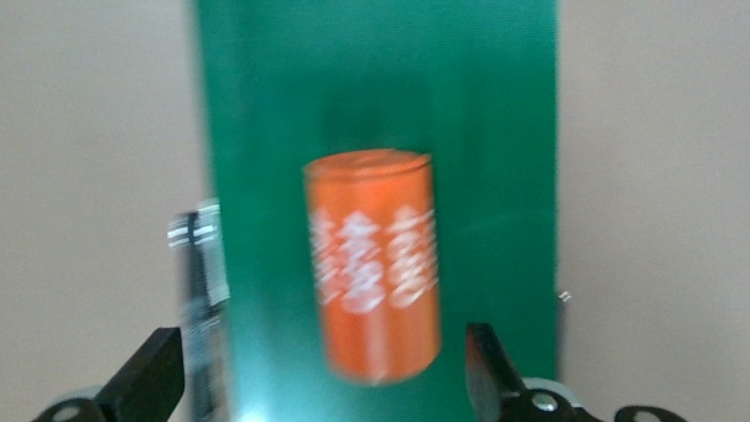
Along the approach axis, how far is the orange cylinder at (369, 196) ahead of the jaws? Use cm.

~2.0 cm

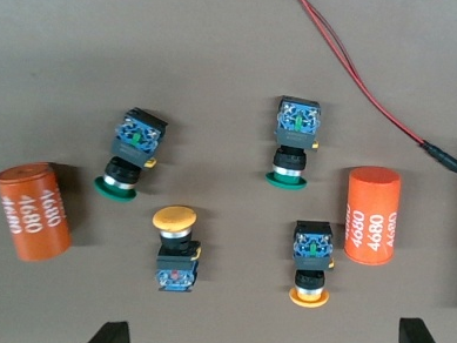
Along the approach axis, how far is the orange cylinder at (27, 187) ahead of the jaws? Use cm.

~22.9 cm

